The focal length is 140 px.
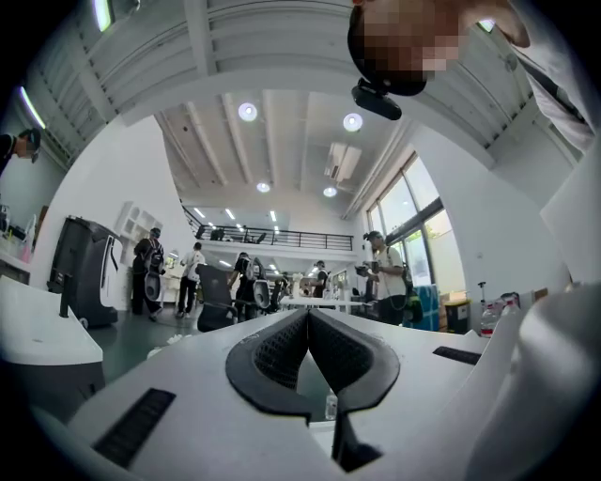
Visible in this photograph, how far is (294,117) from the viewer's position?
3.890 m

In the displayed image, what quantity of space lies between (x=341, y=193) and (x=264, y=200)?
3.727 metres

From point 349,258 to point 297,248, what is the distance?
2.381 meters

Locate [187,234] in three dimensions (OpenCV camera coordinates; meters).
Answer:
(-3.832, -0.198, 3.938)

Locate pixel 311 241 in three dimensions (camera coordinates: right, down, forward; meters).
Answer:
(0.371, 0.070, 6.337)

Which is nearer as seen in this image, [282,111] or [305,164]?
[282,111]

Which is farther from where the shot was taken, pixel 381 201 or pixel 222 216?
pixel 222 216

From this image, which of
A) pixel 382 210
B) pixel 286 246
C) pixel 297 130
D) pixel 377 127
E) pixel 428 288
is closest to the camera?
pixel 428 288

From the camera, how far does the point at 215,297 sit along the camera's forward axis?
1215 millimetres

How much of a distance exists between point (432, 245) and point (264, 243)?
604.3 centimetres

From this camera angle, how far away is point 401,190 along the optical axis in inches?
154.16

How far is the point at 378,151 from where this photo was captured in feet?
14.400

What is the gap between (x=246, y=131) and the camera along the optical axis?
14.391 ft

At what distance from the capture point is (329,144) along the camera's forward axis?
4558mm

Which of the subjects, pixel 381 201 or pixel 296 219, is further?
pixel 296 219

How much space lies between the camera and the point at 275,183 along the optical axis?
6437 millimetres

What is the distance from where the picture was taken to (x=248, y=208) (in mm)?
6352

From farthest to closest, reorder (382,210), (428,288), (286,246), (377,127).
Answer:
1. (286,246)
2. (382,210)
3. (377,127)
4. (428,288)

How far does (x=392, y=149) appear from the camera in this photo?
132.64 inches

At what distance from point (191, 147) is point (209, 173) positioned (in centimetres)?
152.9

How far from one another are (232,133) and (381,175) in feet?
18.553

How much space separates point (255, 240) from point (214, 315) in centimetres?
544.3

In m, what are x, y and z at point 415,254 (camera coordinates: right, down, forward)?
(3.092, 0.380, 3.299)
